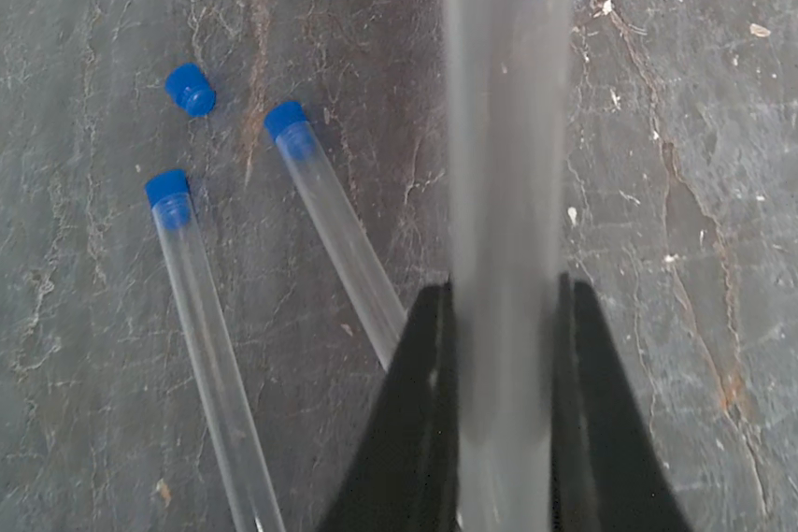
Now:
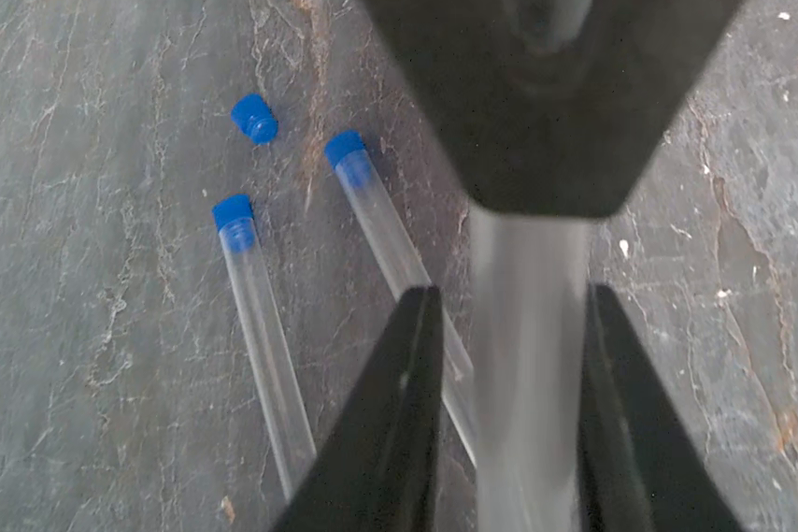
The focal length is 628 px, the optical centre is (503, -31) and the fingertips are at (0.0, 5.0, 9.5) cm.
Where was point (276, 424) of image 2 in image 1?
[213, 404]
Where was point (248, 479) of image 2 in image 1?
[184, 460]
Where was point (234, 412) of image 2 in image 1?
[169, 393]
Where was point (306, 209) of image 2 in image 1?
[245, 183]
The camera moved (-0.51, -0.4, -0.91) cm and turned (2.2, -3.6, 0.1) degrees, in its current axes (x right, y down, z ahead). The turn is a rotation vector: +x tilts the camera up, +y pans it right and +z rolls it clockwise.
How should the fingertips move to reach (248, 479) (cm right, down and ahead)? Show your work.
Match in image 1: (184, 460)
Lens distortion: small
Corrected for the turn = (184, 460) rotated by (-2.2, 3.6, -0.1) degrees = (224, 485)
Disparity in x = 224 - 248 = -24 px
Pixels from centre = 224 - 503 = -279 px
Depth = (focal length * move right - pixels from centre * move ahead) / disparity = (628 * (-0.51) - (-279) * (-0.91)) / (-24) = (-320.28 - 253.89) / (-24) = -574.17 / (-24) = 23.9 cm
Right of the camera ≈ -9.8 cm
Down from the camera ≈ 18.2 cm
Offset = (right, down, depth) - fingertips = (-9.8, 18.2, 23.9) - (0.0, 5.0, 9.5) = (-9.8, 13.2, 14.4) cm
Between the fingers? no
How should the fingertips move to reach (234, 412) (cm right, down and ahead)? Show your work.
Match in image 1: (169, 393)
Lens distortion: small
Corrected for the turn = (169, 393) rotated by (-2.2, 3.6, -0.1) degrees = (211, 416)
Disparity in x = 211 - 234 = -23 px
Pixels from centre = 211 - 503 = -292 px
Depth = (focal length * move right - pixels from centre * move ahead) / disparity = (628 * (-0.51) - (-292) * (-0.91)) / (-23) = (-320.28 - 265.72) / (-23) = -586 / (-23) = 25.5 cm
Right of the camera ≈ -11.0 cm
Down from the camera ≈ 16.9 cm
Offset = (right, down, depth) - fingertips = (-11.0, 16.9, 25.5) - (0.0, 5.0, 9.5) = (-11.0, 11.9, 16.0) cm
Between the fingers? no
